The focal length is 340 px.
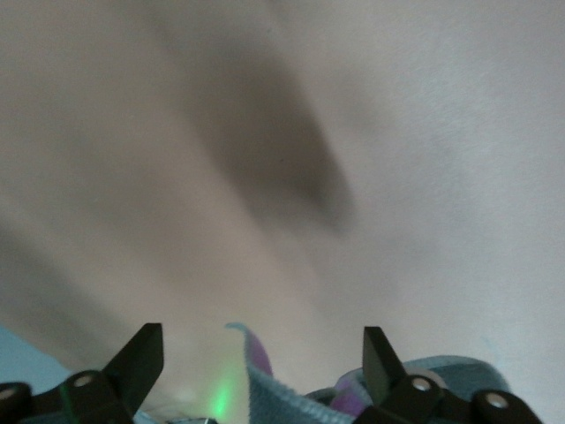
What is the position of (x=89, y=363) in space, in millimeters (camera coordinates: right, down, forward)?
(-402, 303, 696)

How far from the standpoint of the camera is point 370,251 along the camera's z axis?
0.38 metres

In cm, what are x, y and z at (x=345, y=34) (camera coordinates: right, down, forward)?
(4.4, -13.2, 24.9)

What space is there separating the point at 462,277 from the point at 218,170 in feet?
0.95

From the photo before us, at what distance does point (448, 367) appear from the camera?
20.1 centimetres

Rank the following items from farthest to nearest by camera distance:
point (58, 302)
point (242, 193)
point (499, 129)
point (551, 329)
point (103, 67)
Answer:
point (58, 302) → point (551, 329) → point (242, 193) → point (103, 67) → point (499, 129)

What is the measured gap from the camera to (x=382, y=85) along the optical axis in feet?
0.87

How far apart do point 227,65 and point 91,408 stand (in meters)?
0.26

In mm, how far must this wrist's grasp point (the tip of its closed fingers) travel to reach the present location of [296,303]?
295

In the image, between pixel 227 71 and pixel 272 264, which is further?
pixel 272 264

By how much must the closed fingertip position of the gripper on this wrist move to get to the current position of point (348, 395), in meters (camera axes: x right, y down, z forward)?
(0.047, 0.041, 0.032)

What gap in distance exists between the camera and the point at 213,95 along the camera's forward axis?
29.4cm

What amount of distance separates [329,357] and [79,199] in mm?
410

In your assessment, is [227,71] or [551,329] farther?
[551,329]

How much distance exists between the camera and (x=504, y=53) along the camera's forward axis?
240 mm

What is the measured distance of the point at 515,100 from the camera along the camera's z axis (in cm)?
25.7

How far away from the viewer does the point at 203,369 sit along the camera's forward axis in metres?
0.62

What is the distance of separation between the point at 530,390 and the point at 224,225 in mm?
505

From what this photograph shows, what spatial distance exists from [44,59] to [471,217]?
1.363 feet

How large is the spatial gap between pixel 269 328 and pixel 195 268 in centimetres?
14.6

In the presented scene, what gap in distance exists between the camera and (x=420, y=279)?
1.279 ft

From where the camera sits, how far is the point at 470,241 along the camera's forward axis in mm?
346

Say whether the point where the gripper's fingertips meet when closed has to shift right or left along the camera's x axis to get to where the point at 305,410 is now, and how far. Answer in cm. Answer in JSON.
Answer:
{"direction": "right", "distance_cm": 1.9}

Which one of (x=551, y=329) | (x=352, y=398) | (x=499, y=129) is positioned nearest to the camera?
(x=352, y=398)

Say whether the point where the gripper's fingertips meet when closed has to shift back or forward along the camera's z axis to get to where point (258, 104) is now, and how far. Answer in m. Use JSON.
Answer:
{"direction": "forward", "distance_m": 0.128}

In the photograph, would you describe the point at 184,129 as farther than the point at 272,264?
No

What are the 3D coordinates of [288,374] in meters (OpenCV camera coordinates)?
(0.005, 0.271, 0.581)
